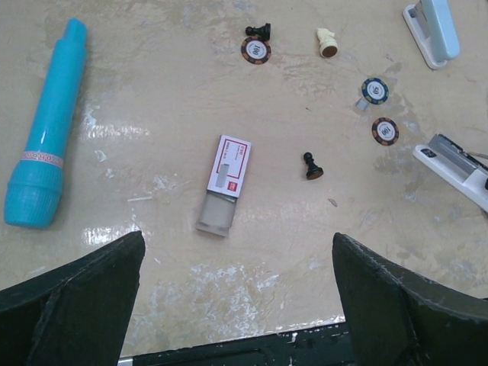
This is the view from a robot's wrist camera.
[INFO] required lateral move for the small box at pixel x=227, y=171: left
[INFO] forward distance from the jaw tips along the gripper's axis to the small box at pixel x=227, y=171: 17.8 cm
